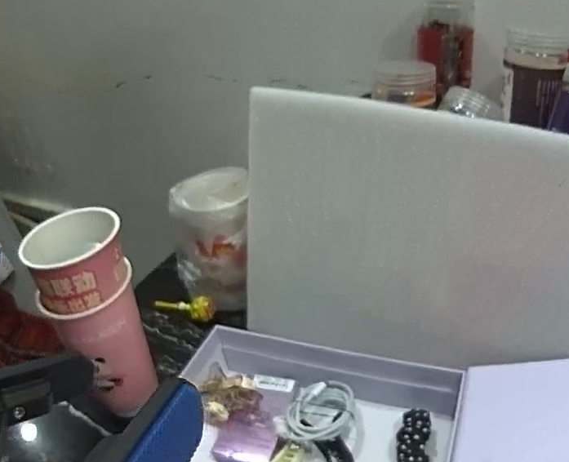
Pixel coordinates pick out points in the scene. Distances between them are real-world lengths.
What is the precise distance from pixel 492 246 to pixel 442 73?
0.210 m

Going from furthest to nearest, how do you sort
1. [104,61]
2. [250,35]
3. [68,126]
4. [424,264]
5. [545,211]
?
[68,126], [104,61], [250,35], [424,264], [545,211]

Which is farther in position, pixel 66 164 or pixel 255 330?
pixel 66 164

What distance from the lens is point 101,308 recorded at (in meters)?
0.361

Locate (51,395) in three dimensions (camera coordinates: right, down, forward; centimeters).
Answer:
(-8.3, 5.4, 15.4)

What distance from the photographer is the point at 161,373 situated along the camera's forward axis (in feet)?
1.566

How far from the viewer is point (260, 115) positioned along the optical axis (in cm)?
42.6

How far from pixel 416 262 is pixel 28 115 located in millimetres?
939

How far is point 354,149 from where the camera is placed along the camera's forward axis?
371 mm

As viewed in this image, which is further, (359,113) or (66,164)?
(66,164)

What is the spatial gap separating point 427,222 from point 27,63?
909mm

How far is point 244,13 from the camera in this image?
60.5 centimetres

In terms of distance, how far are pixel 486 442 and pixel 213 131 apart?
0.566 metres

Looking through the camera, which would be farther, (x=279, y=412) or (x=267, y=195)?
(x=267, y=195)

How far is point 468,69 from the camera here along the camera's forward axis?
0.461 meters

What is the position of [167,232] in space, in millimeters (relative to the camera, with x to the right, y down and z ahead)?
(-209, 2, 882)

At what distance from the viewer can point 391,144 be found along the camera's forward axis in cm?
34.9

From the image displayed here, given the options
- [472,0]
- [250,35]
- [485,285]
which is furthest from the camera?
[250,35]

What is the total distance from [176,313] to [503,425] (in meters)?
0.375

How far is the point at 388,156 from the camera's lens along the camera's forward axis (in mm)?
354

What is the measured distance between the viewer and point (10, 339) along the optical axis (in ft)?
3.028

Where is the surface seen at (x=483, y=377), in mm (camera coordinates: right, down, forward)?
(143, 109, 337)

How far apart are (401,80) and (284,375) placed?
10.97 inches
